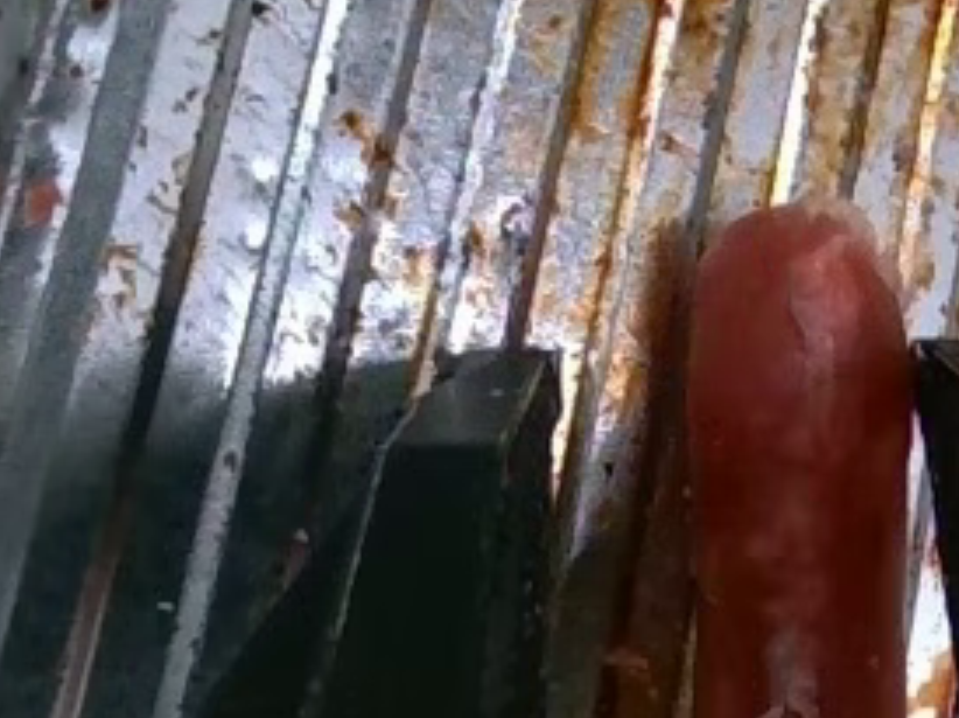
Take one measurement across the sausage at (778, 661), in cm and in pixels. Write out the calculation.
Physical size ≈ 1.5 cm
Endpoints: (693, 661), (903, 662)
Apparent size = √((903 − 693)² + (662 − 661)²) = 210 px
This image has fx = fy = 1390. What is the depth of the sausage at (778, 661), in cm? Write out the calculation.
Distance from the camera = focal length × physical size / apparent size = 1390 × 1.5 / 210 = 9.9 cm
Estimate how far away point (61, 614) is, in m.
0.093
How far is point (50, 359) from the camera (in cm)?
9.3
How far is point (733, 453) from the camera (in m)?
0.097
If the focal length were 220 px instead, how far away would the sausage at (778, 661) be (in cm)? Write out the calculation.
Distance from the camera = focal length × physical size / apparent size = 220 × 1.5 / 210 = 1.6 cm
